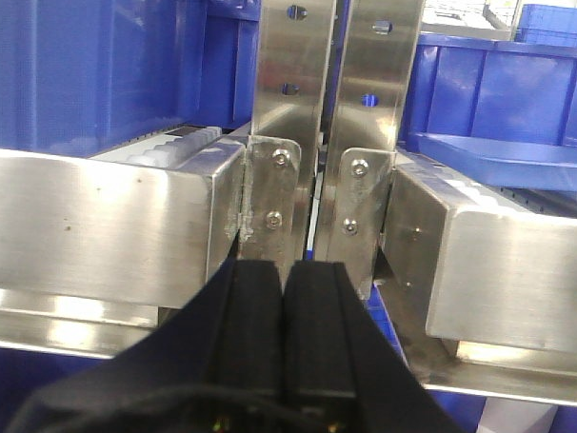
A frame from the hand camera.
which is nearer, the perforated uprights near (338, 90) or the spot at pixel (150, 408)
Answer:
Looks like the spot at pixel (150, 408).
depth check: the spot at pixel (157, 246) vs the spot at pixel (266, 281), which is farther
Answer:
Probably the spot at pixel (157, 246).
Depth reading at the spot at pixel (457, 273)?
Answer:
It's about 22.6 cm away.
Could you estimate how far the spot at pixel (275, 25) is from the camera?
Answer:
Approximately 30.7 cm.
For the spot at pixel (188, 285) and the spot at pixel (95, 386), which is farther from the camera?
Answer:
I'd go with the spot at pixel (188, 285).
What distance is there between the spot at pixel (457, 273) and the perforated uprights near (338, 90)?
Answer:
roughly 15.3 cm
